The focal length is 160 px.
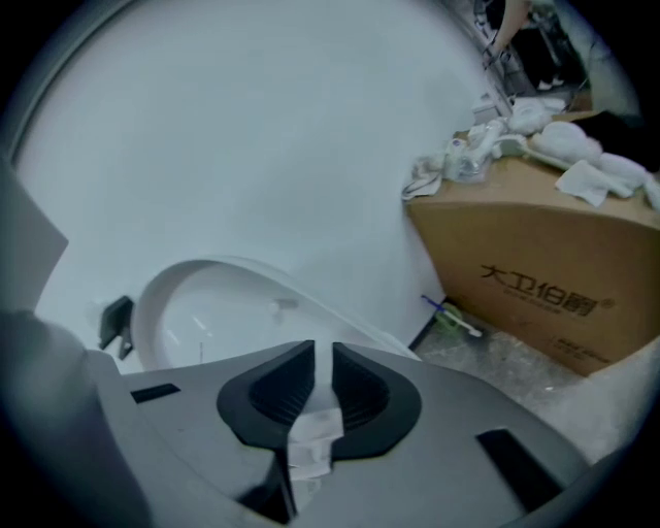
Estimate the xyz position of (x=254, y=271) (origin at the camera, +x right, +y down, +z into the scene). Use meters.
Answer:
(-0.081, 0.006, 0.165)

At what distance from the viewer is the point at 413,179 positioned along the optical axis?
41.3 cm

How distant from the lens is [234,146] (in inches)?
10.19

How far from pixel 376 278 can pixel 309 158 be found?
0.386 m

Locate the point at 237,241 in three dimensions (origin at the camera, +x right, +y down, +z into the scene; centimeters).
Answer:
(-19.7, -5.4, 31.6)

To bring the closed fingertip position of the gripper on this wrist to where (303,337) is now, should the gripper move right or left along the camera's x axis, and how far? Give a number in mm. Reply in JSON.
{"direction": "left", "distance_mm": 28}

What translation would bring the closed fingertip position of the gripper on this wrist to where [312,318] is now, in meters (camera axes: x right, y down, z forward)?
(-0.013, 0.021, 0.109)

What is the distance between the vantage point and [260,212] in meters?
0.318

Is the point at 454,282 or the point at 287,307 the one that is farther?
the point at 454,282

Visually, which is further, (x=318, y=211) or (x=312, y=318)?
(x=318, y=211)

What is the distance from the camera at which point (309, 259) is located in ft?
1.264

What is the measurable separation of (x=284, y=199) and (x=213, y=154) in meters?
0.189

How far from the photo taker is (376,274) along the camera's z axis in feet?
1.560

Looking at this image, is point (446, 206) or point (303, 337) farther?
point (446, 206)

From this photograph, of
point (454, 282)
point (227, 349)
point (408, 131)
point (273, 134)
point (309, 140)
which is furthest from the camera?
point (454, 282)

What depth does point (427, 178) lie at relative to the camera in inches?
15.32

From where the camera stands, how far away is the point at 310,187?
34.0 cm

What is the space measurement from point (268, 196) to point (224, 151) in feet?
0.475

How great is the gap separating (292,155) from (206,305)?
1.123 feet

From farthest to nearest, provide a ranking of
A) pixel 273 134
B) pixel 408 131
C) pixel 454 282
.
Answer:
pixel 454 282 > pixel 408 131 > pixel 273 134

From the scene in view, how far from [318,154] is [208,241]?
320 millimetres

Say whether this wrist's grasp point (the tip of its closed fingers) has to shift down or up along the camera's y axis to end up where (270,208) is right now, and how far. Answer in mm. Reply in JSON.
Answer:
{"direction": "up", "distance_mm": 180}

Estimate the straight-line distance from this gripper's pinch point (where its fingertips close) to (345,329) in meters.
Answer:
0.126

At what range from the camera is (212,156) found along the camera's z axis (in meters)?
0.248

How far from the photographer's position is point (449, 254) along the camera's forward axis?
0.432 metres

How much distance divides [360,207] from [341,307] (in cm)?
28.9

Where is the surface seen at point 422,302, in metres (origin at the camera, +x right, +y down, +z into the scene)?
(0.413, 0.158, 0.608)
